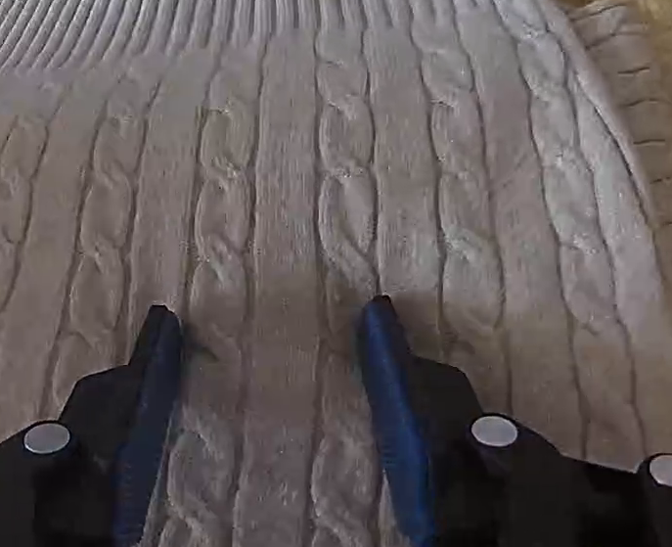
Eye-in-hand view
**Question:** Now determine: point (417,18) or point (349,329), which is farther from the camera? Format: JSON
**Answer:** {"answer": "point (417,18)"}

**Question:** If I'm looking through this camera, how far away is point (485,397)? Answer in mm. Format: JSON
**Answer:** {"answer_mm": 108}

**Question:** Is the separation between point (609,287) and the camera under 300 mm? Format: JSON
**Answer:** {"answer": true}

**Question:** What's the camera depth reading for point (208,389)? Answer in mm. Format: JSON
**Answer:** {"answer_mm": 110}

**Question:** How far is point (208,389) located from point (485,397)? Answer in mm. Format: JSON
**Answer:** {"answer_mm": 51}

**Question:** Guess how far point (531,75) is from the lens. Answer in mm. Format: JSON
**Answer:** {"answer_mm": 140}

**Question:** I'd like to know the distance between point (349,329) and point (587,147). Answer in mm. Format: JSON
**Answer:** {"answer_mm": 71}

